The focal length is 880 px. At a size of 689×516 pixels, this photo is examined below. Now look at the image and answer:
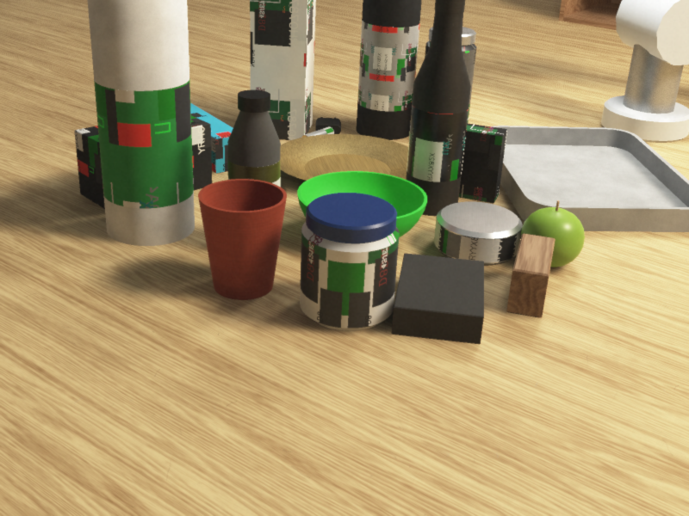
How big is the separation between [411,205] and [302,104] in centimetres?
29.5

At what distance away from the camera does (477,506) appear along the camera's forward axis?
54.7 centimetres

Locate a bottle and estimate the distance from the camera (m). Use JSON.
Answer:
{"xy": [440, 112], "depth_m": 0.902}

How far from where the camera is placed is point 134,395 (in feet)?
2.087

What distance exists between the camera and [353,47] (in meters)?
1.657

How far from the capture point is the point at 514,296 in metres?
0.760

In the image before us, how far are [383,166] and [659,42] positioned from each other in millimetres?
414

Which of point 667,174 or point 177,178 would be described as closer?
point 177,178

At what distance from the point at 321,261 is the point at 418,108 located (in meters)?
0.281

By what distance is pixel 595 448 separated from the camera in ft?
1.982

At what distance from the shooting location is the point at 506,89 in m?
1.439

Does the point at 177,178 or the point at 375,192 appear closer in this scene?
the point at 177,178

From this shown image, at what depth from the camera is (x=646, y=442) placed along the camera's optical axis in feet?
2.010

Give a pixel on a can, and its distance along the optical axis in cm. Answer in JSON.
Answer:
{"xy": [478, 232], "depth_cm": 83.5}

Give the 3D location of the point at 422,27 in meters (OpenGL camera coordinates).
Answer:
(0.165, 0.490, -1.857)

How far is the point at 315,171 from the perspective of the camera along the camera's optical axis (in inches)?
41.28

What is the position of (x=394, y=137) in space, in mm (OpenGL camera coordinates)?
(68, 163, -1179)

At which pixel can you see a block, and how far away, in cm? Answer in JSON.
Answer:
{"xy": [530, 275], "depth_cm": 74.7}

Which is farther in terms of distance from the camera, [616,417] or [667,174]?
[667,174]

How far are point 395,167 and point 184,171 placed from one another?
1.011 ft

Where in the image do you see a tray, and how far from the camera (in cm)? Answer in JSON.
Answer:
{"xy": [594, 178], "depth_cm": 107.2}
